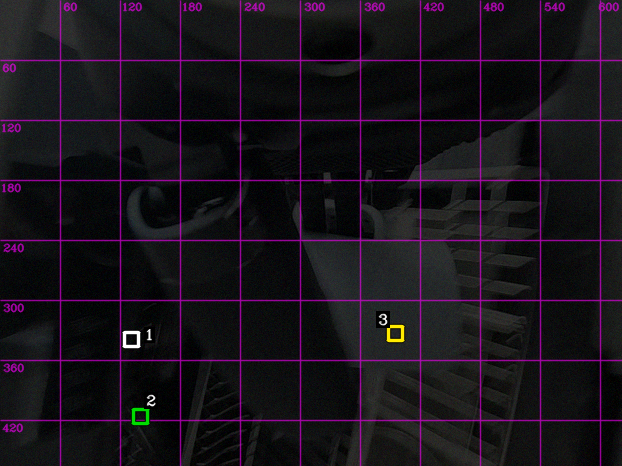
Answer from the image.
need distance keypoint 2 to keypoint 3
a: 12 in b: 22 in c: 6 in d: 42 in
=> a
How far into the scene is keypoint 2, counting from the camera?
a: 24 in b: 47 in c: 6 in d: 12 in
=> d
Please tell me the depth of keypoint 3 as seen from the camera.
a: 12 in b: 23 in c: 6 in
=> c
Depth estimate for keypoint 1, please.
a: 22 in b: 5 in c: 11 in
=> c
